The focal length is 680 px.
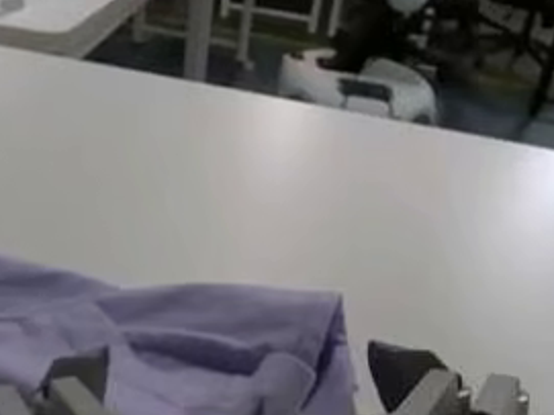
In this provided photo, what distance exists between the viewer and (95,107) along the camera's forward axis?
570mm

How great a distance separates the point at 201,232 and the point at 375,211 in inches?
5.16

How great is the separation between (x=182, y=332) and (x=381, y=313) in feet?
0.392

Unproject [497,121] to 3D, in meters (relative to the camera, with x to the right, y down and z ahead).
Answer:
(0.984, -0.379, 3.090)

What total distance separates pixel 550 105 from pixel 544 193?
10.055 ft

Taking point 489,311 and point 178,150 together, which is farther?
point 178,150

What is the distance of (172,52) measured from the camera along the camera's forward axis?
10.375 ft

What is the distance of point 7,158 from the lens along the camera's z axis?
47.6 centimetres

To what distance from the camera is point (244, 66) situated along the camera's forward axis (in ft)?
10.557

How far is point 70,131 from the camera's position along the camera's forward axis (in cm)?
52.6

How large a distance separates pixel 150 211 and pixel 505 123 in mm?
2908

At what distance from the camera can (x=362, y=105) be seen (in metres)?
2.298

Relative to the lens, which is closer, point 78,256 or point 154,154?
point 78,256

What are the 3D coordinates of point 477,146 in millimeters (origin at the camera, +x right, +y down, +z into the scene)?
(180, -54, 623)

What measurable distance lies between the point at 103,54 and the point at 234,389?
291.1cm

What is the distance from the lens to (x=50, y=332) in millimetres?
321

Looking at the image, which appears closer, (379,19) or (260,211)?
(260,211)

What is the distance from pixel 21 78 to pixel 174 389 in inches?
15.76

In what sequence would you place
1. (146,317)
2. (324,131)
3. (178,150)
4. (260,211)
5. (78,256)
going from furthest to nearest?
(324,131) → (178,150) → (260,211) → (78,256) → (146,317)

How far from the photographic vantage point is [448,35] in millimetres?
3910

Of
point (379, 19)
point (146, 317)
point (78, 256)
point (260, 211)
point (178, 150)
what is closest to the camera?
point (146, 317)

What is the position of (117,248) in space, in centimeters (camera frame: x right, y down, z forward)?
(-9.6, 2.5, 40.3)

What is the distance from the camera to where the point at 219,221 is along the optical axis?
17.52 inches
